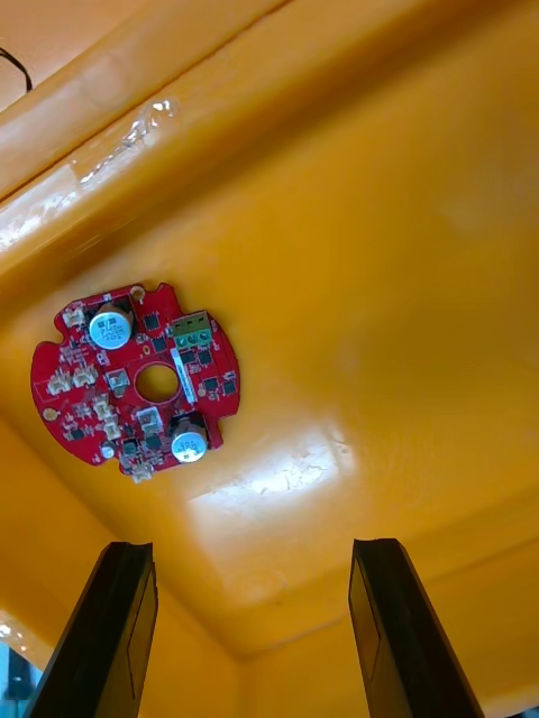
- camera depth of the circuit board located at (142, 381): 0.201 m
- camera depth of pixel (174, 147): 0.110 m
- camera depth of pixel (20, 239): 0.118 m
